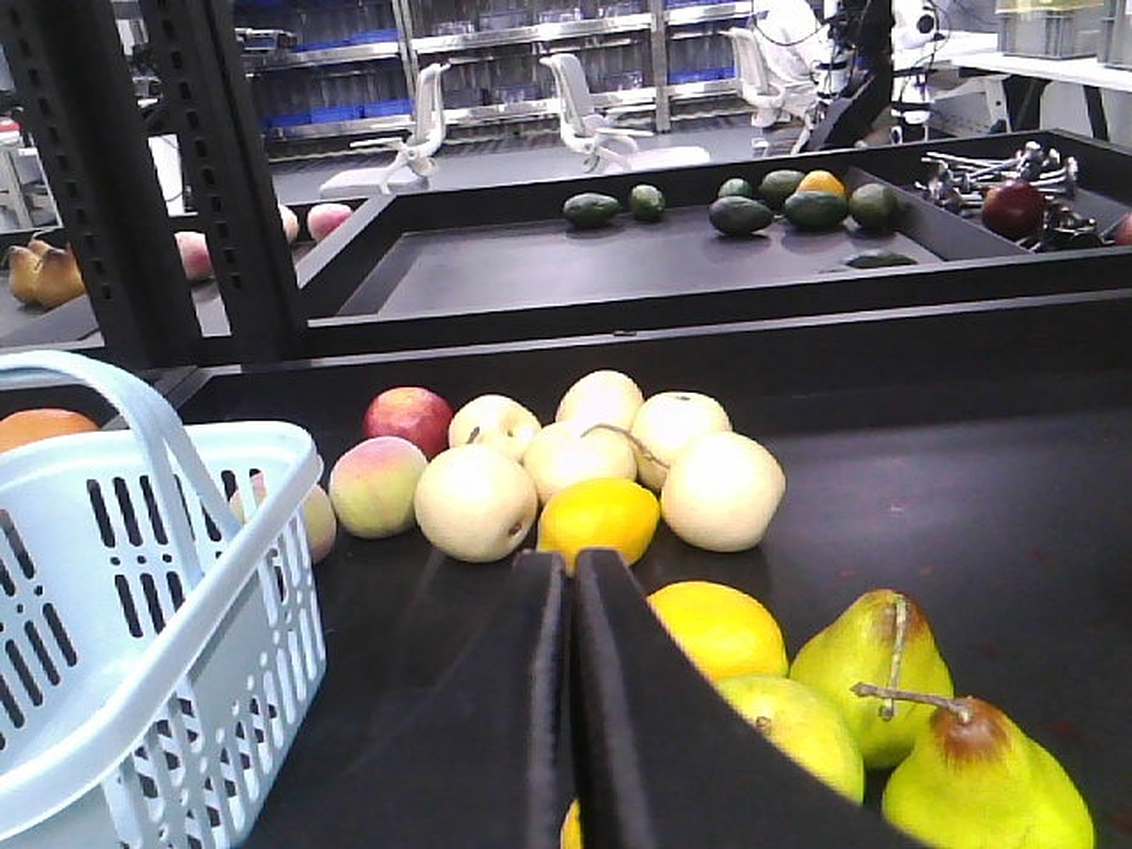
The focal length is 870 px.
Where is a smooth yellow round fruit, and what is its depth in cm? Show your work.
Location: (598, 512)
Opposite edges: (538, 525), (657, 525)
Apparent size = 657 - 538 = 119 px
True size ≈ 8.1 cm
Distance = focal length × true size / apparent size = 870 × 8.1 / 119 = 59.2 cm
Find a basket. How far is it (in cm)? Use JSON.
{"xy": [163, 658], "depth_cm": 32.0}
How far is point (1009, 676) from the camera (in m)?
0.476
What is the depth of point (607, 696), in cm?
8.2
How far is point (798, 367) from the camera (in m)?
0.817
